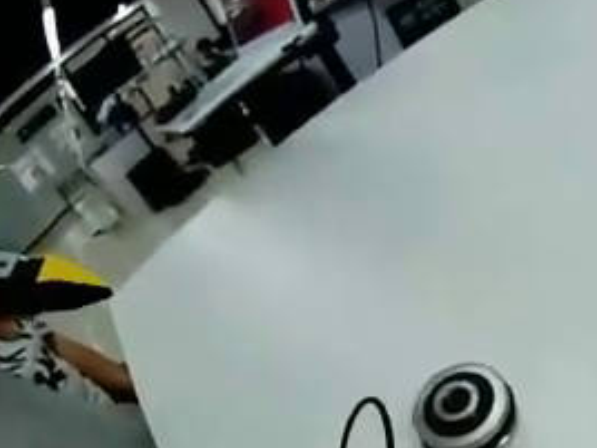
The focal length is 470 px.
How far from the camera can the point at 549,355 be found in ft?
0.597

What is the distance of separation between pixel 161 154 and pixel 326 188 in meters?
3.677

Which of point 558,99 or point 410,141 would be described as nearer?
point 558,99

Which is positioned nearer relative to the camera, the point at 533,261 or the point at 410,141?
the point at 533,261

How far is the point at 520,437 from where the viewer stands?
0.527 feet

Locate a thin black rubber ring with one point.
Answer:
(353, 437)

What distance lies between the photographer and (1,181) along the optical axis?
188.53 inches

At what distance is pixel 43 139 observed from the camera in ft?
16.241

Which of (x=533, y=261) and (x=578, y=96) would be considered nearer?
(x=533, y=261)

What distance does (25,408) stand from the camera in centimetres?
26.3

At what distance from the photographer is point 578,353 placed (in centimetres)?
17.3

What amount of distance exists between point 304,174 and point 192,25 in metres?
5.445

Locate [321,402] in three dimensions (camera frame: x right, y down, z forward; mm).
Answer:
(10, 96, 242)

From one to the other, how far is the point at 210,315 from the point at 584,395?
302mm

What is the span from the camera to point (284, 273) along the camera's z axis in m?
0.376

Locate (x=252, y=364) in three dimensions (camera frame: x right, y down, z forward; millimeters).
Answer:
(-32, 92, 304)

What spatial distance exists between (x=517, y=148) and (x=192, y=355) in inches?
11.81

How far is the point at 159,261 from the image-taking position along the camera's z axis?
576 millimetres
